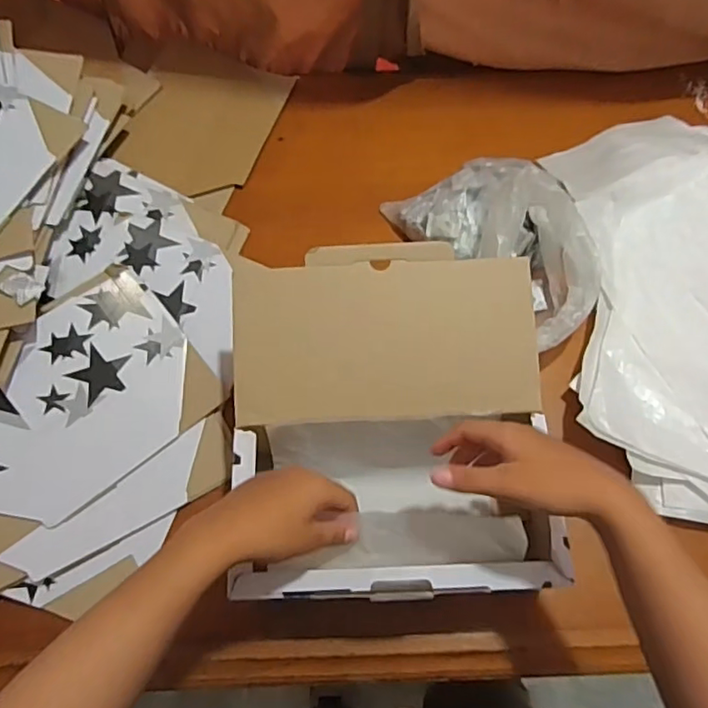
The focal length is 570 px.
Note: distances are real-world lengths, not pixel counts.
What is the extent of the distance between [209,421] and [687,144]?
0.678 meters

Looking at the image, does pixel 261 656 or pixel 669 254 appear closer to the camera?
pixel 261 656

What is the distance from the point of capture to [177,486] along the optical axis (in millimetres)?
592

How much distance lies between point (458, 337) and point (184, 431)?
302 millimetres

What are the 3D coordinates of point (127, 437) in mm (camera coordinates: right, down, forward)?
(-234, 87, 595)

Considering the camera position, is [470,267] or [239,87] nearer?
[470,267]

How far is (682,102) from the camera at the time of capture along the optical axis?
81.2 centimetres

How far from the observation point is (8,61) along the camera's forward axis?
678 mm

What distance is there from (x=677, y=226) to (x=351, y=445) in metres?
0.471

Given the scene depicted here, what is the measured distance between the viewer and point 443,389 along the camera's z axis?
0.524 m

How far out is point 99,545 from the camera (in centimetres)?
57.1

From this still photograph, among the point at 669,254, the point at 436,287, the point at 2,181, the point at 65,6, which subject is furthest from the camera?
the point at 65,6

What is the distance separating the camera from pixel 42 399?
58.4 centimetres

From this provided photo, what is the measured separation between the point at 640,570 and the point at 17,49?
2.761 feet

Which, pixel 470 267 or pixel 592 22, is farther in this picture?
pixel 592 22

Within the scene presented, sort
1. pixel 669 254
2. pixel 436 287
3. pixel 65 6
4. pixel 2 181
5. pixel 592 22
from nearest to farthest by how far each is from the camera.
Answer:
pixel 436 287
pixel 2 181
pixel 669 254
pixel 592 22
pixel 65 6

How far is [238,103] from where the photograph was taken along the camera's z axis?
2.649ft

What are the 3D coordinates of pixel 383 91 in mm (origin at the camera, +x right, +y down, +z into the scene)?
(43, -380, 830)

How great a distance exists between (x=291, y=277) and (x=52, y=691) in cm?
35.6

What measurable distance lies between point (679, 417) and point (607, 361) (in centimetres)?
8.7

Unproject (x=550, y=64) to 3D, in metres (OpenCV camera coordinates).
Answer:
(0.281, -0.415, 0.822)

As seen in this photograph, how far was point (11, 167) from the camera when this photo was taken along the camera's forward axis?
61.6 centimetres

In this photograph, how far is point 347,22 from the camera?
30.81 inches
